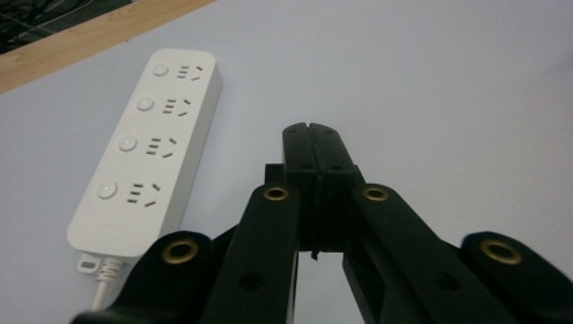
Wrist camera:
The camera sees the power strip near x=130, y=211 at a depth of 216 millimetres.
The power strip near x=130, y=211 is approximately 75 millimetres in width.
